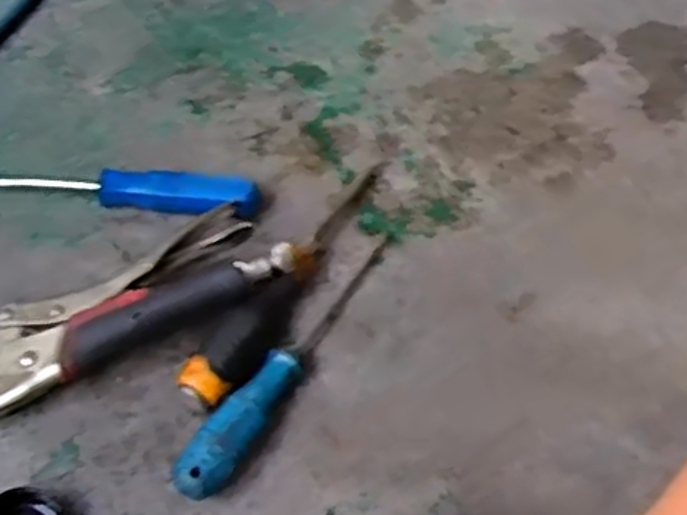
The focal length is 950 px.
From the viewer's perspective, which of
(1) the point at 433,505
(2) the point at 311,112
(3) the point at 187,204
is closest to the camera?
(1) the point at 433,505

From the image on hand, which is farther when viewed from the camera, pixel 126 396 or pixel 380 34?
pixel 380 34

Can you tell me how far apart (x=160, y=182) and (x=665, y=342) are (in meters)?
0.32

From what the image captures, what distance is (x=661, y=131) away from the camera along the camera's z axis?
2.140 ft

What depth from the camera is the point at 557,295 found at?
57.9cm

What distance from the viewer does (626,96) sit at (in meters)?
0.67

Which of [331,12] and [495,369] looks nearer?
[495,369]

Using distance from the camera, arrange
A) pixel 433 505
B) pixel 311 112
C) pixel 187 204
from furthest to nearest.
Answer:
1. pixel 311 112
2. pixel 187 204
3. pixel 433 505

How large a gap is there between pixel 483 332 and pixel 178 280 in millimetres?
183

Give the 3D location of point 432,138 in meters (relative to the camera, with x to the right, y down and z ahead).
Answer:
(0.060, -0.080, 0.638)

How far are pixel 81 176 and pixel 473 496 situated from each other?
30.8cm

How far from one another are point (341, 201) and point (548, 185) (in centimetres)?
13.7

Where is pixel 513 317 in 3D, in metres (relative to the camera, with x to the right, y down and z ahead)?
(0.102, 0.036, 0.573)

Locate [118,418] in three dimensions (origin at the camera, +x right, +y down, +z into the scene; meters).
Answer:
(-0.125, 0.090, 0.530)

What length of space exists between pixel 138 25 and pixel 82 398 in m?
0.28

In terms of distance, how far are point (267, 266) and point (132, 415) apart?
112 millimetres

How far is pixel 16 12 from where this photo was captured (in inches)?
26.36

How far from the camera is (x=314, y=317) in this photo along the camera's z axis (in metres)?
0.57

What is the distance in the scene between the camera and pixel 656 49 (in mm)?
691

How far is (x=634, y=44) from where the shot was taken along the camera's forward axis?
0.69m

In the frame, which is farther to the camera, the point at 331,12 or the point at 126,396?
the point at 331,12

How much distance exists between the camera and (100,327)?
52.6 cm

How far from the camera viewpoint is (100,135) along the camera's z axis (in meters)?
0.62
